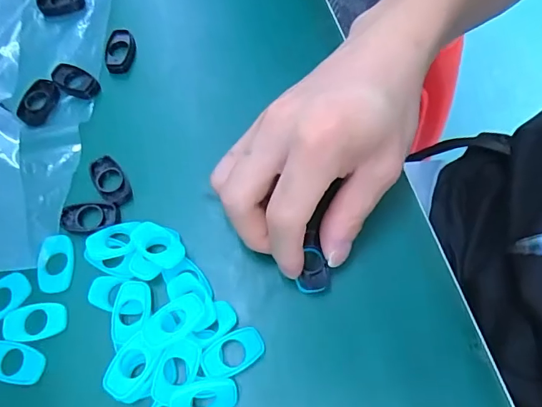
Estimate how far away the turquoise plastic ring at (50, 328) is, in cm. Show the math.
Opposite edges: (2, 326), (67, 318)
Real size ≈ 3.5 cm
Size in the image = √((67 − 2)² + (326 − 318)²) = 65 px
Focal length ≈ 450 px
Depth = focal length × real size ÷ size in the image = 450 × 3.5 ÷ 65 = 24.2 cm
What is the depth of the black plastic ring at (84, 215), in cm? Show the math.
Opposite edges: (60, 221), (120, 216)
Real size ≈ 3.5 cm
Size in the image = √((120 − 60)² + (221 − 216)²) = 60 px
Depth = focal length × real size ÷ size in the image = 450 × 3.5 ÷ 60 = 26.2 cm
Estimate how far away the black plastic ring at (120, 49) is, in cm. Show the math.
Opposite edges: (120, 29), (120, 74)
Real size ≈ 3.1 cm
Size in the image = 74 − 29 = 45 px
Depth = focal length × real size ÷ size in the image = 450 × 3.1 ÷ 45 = 31.0 cm
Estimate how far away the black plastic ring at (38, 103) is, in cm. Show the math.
Opposite edges: (52, 81), (25, 123)
Real size ≈ 3.3 cm
Size in the image = √((52 − 25)² + (123 − 81)²) = 50 px
Depth = focal length × real size ÷ size in the image = 450 × 3.3 ÷ 50 = 29.7 cm
